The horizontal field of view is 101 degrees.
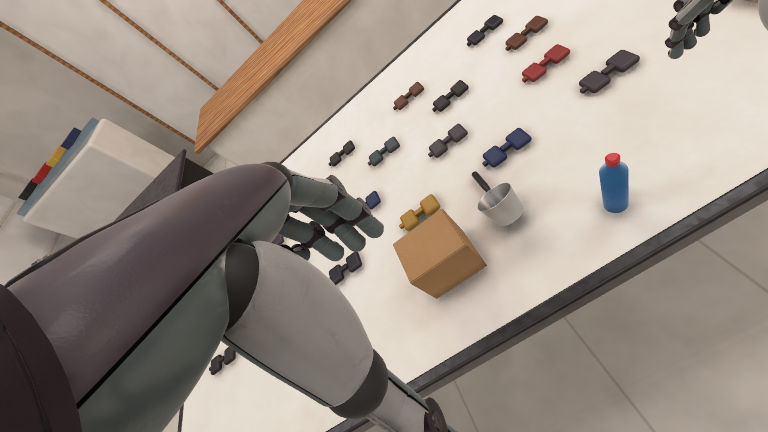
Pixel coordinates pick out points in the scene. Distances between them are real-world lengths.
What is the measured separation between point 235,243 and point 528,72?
127.2cm

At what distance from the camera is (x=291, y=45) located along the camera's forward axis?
9.139 feet

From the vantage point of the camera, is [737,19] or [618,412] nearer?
[737,19]

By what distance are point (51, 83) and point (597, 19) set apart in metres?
5.458

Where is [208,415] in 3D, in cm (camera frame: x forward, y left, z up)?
(128.8, 71.4, -81.2)

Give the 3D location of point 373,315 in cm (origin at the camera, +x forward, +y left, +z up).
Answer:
(105.4, 3.5, -33.2)

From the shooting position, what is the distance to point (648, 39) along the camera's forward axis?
94.1cm

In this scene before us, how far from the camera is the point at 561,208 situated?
86.6 cm

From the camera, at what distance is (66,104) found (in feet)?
12.919

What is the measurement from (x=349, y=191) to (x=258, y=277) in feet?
4.435

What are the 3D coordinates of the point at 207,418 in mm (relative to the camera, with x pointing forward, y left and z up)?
(1283, 716, -821)

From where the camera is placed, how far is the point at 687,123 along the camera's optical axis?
0.786 meters

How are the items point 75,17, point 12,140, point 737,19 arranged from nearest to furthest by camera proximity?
1. point 737,19
2. point 75,17
3. point 12,140

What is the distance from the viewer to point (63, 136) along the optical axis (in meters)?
4.160

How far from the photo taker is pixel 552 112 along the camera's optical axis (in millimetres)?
1015

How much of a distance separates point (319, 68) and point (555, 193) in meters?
2.652

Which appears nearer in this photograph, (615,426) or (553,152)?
(553,152)

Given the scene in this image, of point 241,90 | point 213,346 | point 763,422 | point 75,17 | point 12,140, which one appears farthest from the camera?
point 12,140

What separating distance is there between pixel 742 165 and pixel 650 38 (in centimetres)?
48.5

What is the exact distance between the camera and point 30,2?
312.4 cm

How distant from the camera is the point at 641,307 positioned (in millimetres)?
1287

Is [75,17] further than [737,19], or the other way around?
[75,17]

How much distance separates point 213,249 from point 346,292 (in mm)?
1130
